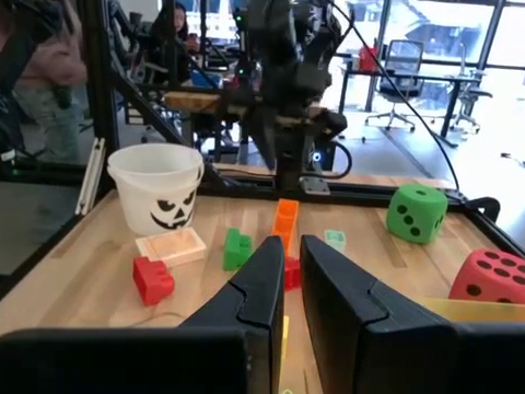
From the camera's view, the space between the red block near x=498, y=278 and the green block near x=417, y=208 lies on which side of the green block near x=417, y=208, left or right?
Right
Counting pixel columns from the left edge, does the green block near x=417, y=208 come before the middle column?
No
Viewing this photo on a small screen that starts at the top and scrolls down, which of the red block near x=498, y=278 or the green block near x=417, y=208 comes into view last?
The red block
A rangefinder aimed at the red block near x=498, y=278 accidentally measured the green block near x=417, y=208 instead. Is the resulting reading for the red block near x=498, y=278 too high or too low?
Too high
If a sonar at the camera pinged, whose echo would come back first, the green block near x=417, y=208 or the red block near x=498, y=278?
The red block
